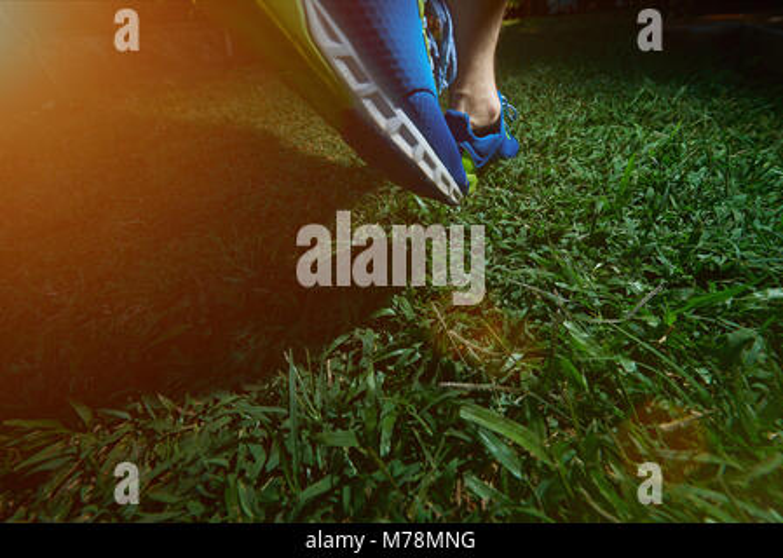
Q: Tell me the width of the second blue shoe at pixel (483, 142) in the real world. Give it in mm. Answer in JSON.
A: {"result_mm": 110}
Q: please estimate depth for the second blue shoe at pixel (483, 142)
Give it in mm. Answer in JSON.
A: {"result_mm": 958}
